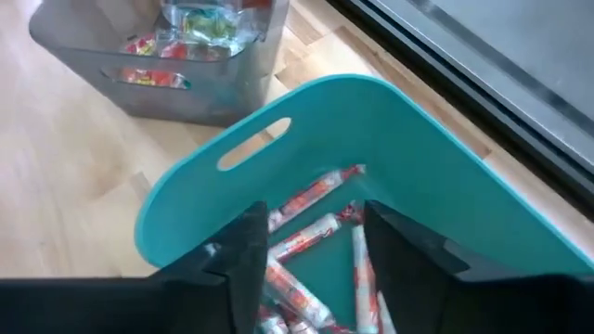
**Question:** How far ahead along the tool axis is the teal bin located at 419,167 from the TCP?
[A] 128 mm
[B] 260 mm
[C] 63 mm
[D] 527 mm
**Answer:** C

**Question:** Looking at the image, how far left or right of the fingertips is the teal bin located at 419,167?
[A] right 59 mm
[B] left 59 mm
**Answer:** A

